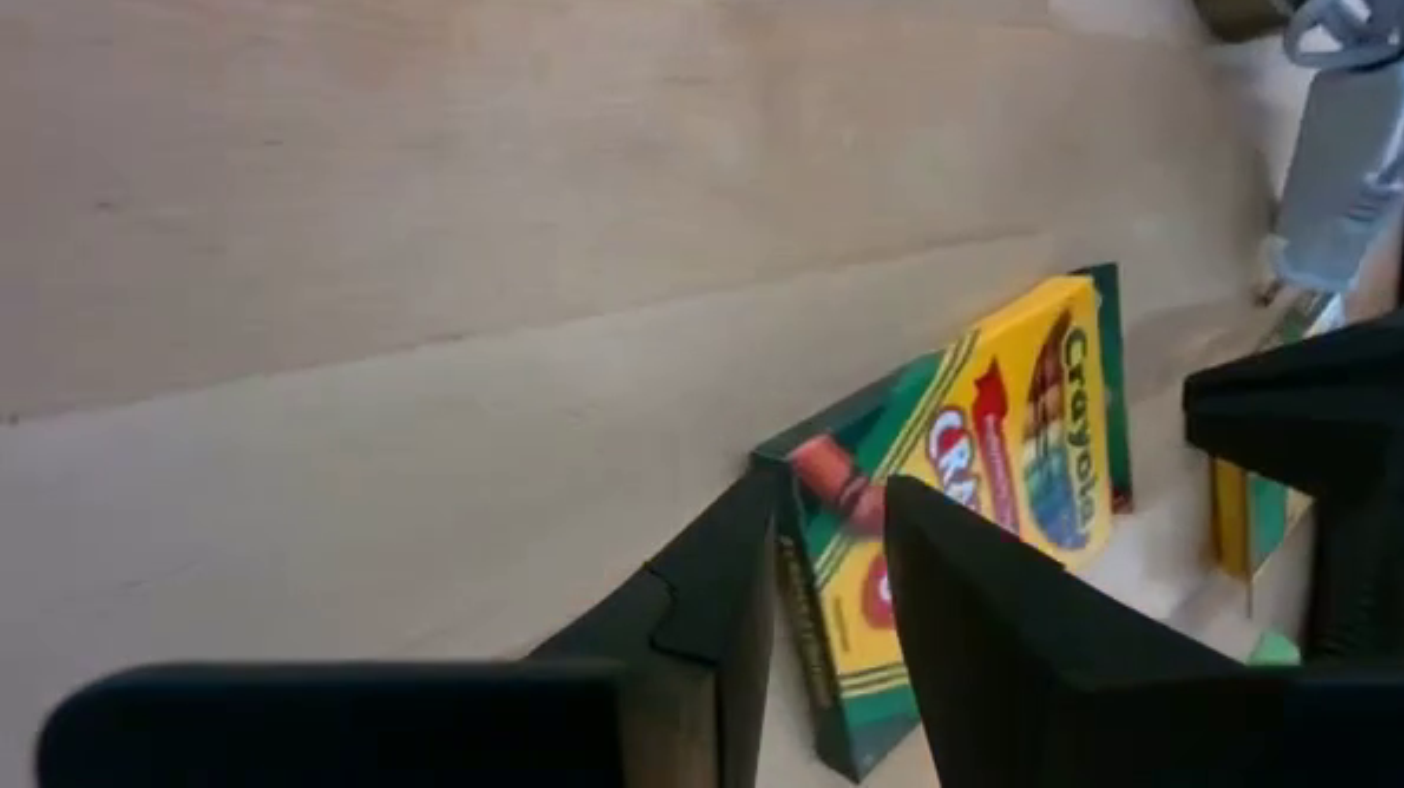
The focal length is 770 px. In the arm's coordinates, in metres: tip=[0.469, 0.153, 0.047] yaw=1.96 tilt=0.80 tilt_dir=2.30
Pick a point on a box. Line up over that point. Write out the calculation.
Box: at (994, 421)
Going straight down, the gripper lands at: (730, 477)
Gap right in the picture ≈ 0.056 m
Gap up in the picture ≈ 0.004 m
Picture right, in the arm's axes = (cos(yaw), sin(yaw)) = (cos(1.96), sin(1.96)) = (-0.379, 0.925)
Picture up, in the arm's axes = (-sin(yaw), cos(yaw)) = (-0.925, -0.379)
Move = gap right × picture right + gap up × picture up = 0.056 × (-0.379, 0.925) + 0.004 × (-0.925, -0.379) = (-0.025, 0.050) m
Target = tip + move = (0.469, 0.153) + (-0.025, 0.050) = (0.444, 0.203) m
Length of the move = √((-0.025)² + 0.050²) = 0.056 m
Lined up before the move (within 0.02 m)? 0.056 ≥ 0.02, so no
